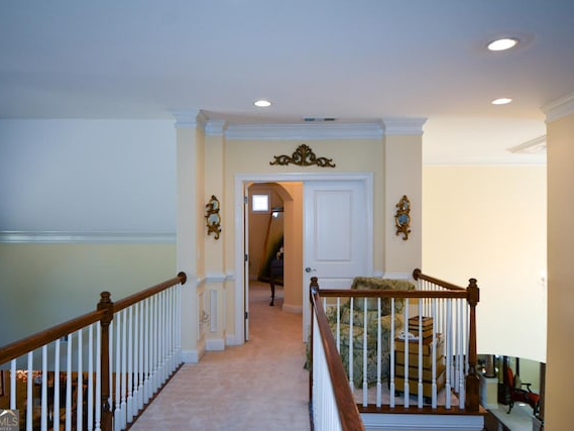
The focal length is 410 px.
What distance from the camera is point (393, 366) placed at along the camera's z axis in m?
3.23

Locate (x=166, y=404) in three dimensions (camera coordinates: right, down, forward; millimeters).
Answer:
(-950, 1492, 3203)

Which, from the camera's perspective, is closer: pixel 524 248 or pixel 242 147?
pixel 242 147

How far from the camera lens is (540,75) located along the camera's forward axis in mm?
3047

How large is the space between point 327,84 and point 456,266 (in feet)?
16.2

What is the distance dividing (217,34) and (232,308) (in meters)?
3.26

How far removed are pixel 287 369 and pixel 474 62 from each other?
3103 mm

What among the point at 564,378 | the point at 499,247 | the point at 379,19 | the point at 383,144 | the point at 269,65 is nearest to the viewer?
the point at 379,19

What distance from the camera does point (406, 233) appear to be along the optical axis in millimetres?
4560

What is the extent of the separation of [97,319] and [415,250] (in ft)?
11.0

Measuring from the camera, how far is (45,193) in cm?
447

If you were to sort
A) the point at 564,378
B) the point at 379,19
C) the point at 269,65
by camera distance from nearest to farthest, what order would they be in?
the point at 379,19, the point at 269,65, the point at 564,378

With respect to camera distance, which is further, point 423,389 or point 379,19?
point 423,389

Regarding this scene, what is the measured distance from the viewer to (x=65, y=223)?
4.80m

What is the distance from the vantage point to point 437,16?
2.15 meters

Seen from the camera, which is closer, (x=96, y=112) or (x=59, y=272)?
(x=96, y=112)

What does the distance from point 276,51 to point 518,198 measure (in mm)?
5911

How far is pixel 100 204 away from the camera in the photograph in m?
4.64

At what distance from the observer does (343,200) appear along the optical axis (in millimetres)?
4881

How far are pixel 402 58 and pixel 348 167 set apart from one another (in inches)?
83.5

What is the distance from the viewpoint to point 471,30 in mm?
2311

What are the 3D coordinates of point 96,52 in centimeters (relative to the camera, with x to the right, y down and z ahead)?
(-123, -105, 260)

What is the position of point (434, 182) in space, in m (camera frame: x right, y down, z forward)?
(2.52, -0.57, 7.05)
